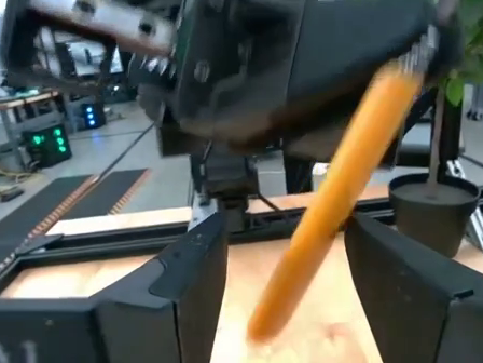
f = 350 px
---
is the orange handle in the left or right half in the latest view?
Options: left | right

right

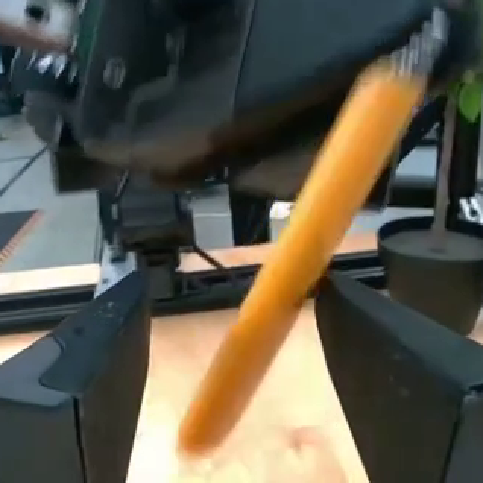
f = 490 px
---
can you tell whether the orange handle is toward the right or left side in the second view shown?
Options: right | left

right

